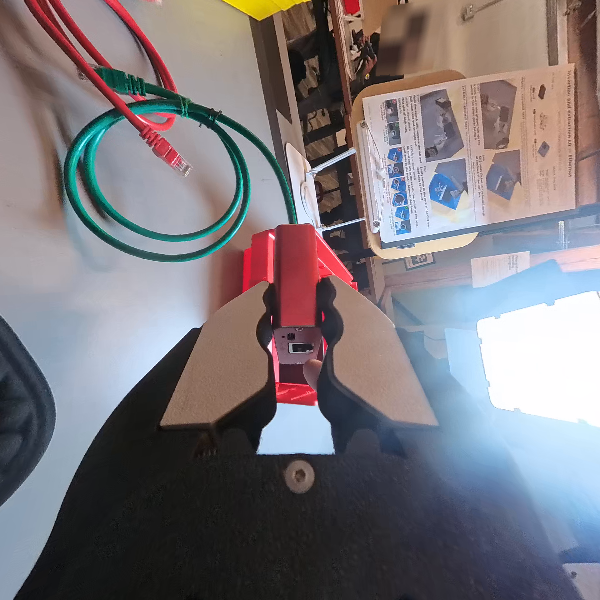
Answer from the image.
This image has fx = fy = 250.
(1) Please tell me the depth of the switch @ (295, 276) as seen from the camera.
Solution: It's about 5 in away.
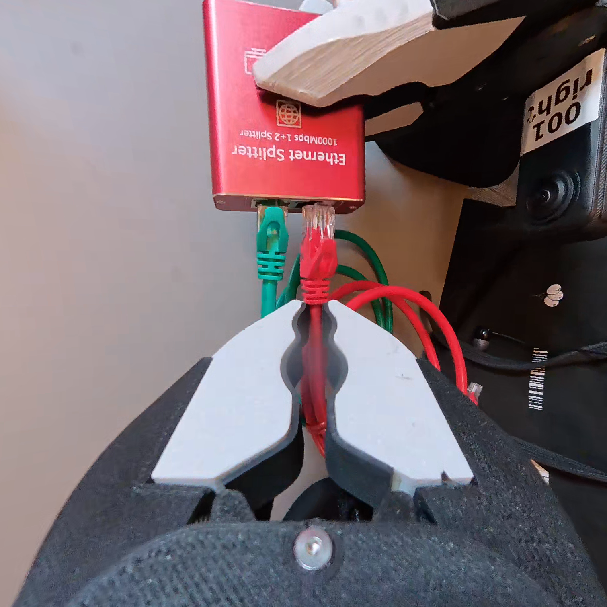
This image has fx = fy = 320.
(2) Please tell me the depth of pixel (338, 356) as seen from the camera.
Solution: It's about 4 in away.
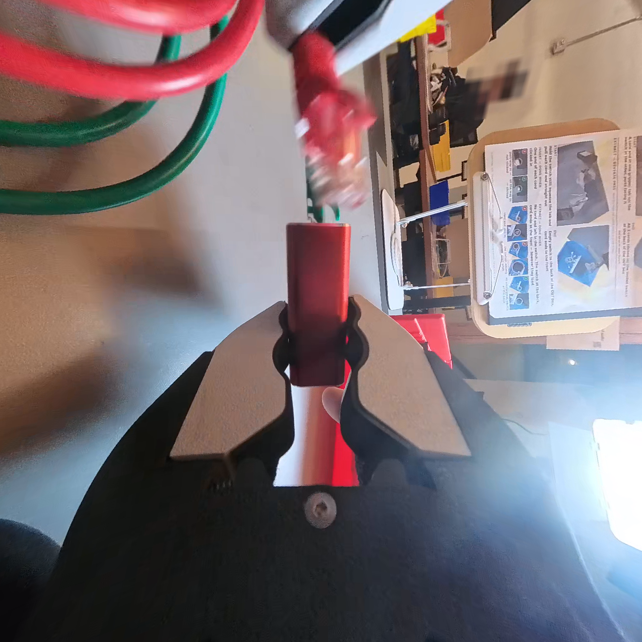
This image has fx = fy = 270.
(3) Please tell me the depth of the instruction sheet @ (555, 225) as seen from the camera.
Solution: It's about 17 in away.
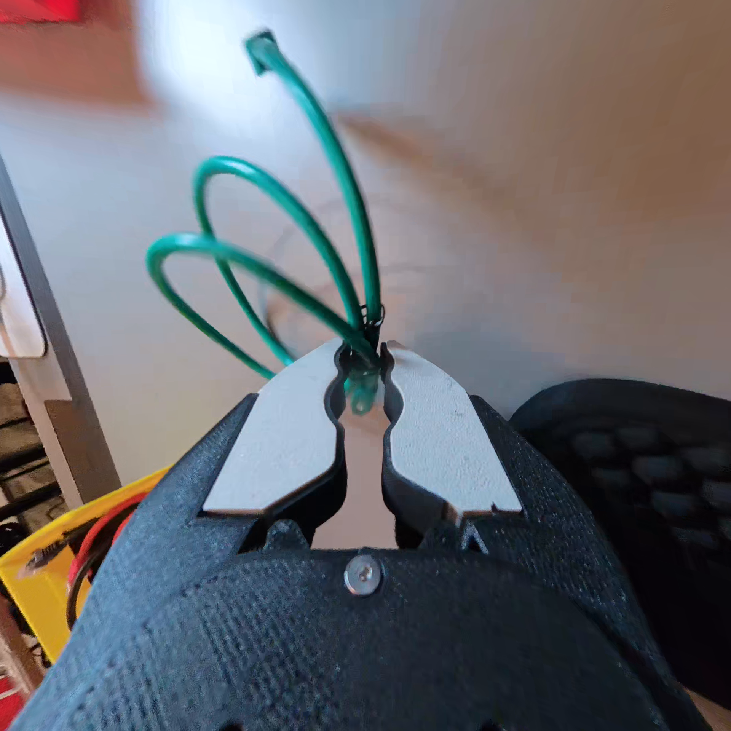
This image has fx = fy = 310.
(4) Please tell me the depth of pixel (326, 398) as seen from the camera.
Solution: It's about 4 in away.
